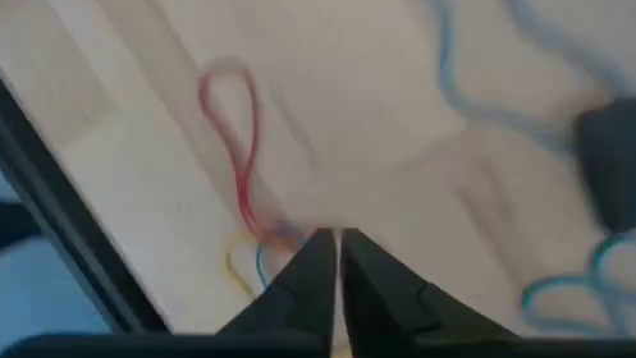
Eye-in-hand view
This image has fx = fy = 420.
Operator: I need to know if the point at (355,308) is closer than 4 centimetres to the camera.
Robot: no
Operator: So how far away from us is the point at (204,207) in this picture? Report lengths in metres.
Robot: Estimated at 0.210 metres.
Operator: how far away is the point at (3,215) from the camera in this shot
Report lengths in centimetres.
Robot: I'd say 22.8 centimetres.
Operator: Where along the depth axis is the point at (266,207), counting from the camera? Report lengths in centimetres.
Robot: Close to 20.6 centimetres.
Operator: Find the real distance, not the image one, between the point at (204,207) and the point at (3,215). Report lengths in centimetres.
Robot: 12.4 centimetres
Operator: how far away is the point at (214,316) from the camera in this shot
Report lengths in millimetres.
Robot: Estimated at 225 millimetres.
